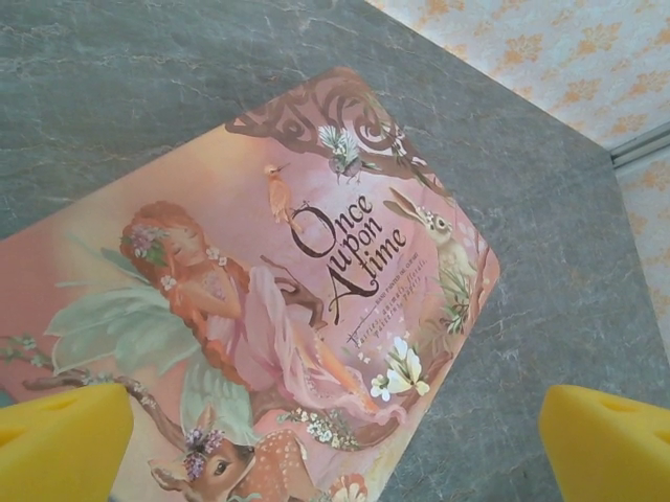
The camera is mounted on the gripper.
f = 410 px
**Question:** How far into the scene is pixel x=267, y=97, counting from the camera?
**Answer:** 33.4 cm.

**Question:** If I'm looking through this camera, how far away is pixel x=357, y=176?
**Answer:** 23.9 cm.

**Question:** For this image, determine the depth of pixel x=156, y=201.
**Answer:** 17.2 cm.

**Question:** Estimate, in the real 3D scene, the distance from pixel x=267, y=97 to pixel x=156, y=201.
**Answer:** 19.4 cm.

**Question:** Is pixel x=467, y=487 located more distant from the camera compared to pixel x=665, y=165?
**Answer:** No.

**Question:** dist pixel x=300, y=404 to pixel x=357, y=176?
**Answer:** 12.9 cm.

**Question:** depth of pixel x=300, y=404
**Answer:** 17.8 cm.

